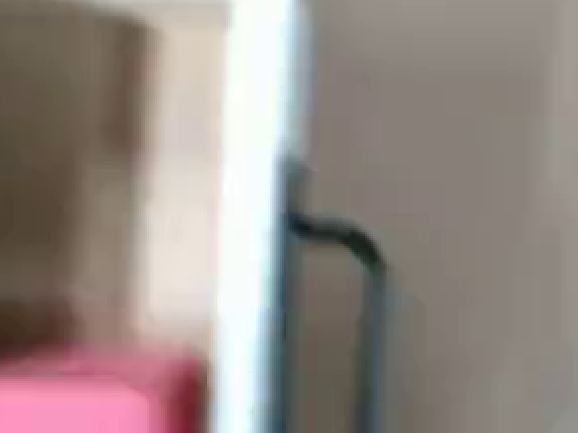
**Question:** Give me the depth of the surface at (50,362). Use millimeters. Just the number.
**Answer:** 268

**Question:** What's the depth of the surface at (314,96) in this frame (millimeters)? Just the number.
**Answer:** 399

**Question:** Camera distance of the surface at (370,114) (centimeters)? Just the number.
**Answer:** 39.5

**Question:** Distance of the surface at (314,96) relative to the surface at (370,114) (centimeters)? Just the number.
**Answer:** 3.0

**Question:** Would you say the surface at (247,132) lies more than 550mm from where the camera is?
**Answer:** No.

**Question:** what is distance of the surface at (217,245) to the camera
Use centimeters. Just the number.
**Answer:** 31.0

